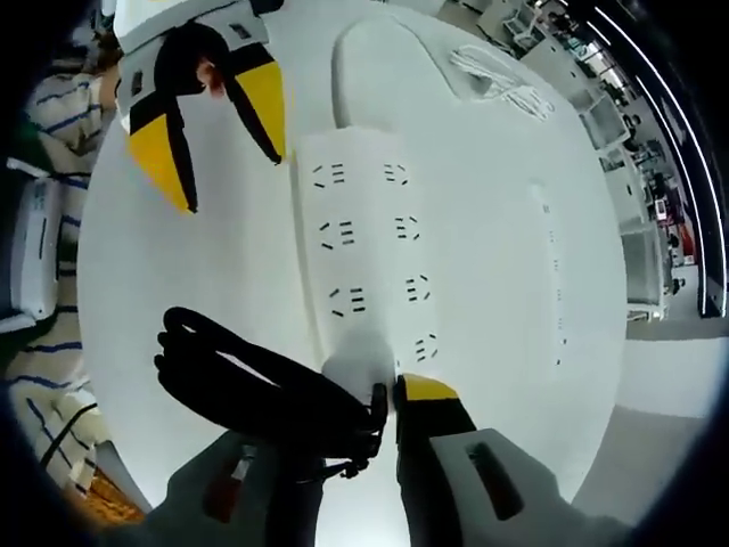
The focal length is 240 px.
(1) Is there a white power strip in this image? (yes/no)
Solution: yes
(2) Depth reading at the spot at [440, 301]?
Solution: The depth is 8.1 inches.
